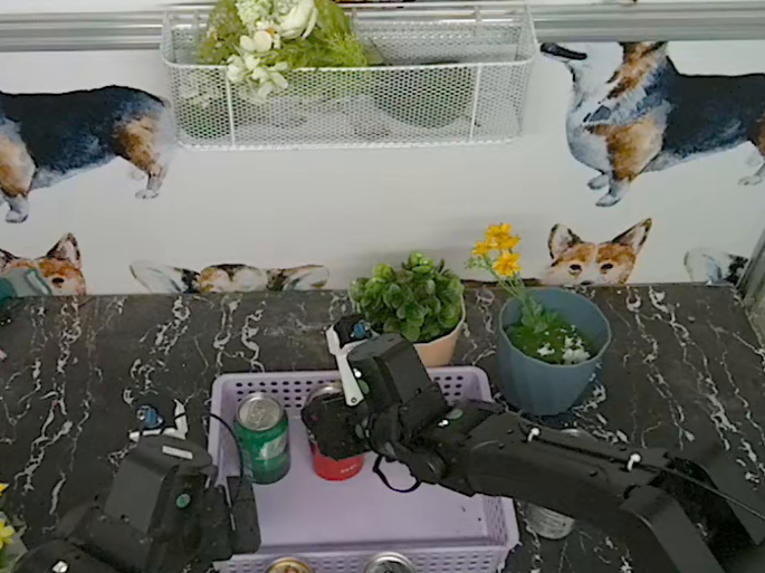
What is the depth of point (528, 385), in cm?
104.1
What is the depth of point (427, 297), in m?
1.039
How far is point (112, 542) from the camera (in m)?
0.589
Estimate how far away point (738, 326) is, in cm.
121.2
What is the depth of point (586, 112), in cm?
106.3
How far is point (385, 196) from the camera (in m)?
1.146
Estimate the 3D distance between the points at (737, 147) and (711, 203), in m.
0.088
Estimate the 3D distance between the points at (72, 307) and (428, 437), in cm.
70.3
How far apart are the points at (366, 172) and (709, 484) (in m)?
0.691
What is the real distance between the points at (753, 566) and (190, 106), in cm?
68.3
